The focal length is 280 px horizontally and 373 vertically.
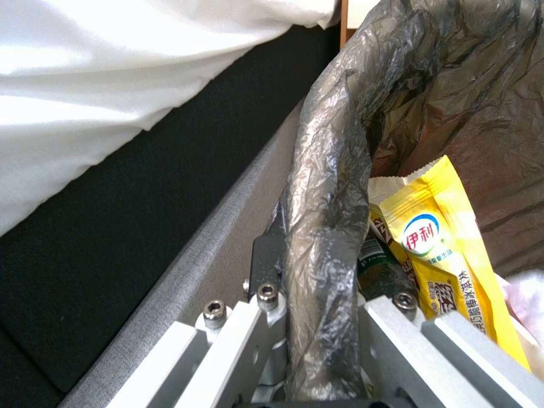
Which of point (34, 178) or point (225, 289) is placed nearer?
point (34, 178)

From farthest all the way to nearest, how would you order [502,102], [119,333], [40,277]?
[119,333] > [40,277] > [502,102]

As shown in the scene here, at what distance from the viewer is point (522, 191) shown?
0.214 meters

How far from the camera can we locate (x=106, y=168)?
29.1 cm

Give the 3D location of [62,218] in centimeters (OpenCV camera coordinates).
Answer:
(-20.0, 0.8, 26.5)

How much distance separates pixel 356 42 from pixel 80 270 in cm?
31.7

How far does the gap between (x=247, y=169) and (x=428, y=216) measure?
47.3cm

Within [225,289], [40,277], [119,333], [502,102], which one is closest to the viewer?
[502,102]

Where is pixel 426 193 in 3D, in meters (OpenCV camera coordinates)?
(0.079, -0.005, 0.140)

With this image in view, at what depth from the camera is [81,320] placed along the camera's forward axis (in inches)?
12.45

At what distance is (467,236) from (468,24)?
0.313 ft

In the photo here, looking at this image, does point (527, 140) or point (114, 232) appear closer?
point (527, 140)

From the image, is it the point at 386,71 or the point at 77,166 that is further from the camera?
the point at 77,166

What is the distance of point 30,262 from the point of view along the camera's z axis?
0.252m

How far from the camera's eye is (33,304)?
26.4 cm

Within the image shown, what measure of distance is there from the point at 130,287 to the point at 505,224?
1.359ft

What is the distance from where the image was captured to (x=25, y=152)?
0.215 meters

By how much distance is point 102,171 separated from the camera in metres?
0.288

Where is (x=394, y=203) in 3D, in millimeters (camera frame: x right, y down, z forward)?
(67, -1, 149)

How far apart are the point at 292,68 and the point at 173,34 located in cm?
34.6

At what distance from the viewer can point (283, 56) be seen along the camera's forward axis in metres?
0.554

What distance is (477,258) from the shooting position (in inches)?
5.21

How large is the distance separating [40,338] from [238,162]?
352mm
